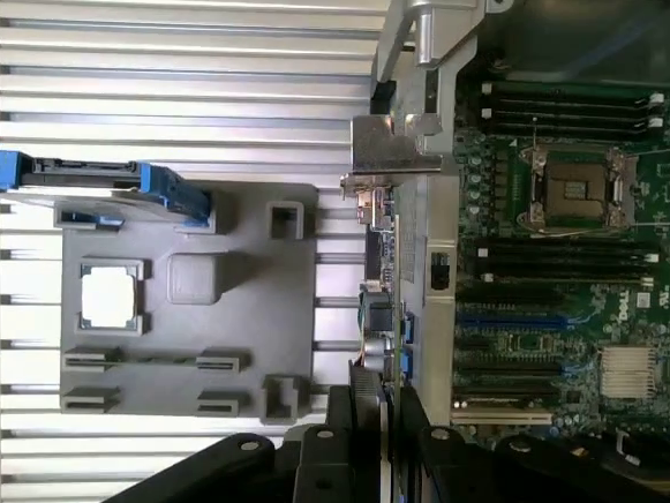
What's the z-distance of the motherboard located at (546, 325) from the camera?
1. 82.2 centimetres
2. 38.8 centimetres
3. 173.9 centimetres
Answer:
2.
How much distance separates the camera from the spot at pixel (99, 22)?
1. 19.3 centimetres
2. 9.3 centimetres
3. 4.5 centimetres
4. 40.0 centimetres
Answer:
4.
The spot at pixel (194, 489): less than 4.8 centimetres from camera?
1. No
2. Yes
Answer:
1.
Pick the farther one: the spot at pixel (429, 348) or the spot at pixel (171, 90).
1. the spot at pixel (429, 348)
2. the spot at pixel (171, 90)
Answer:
2.
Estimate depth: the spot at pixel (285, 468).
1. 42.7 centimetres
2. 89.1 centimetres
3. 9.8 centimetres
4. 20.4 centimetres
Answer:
3.
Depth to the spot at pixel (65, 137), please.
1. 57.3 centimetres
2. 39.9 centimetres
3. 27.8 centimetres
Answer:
2.
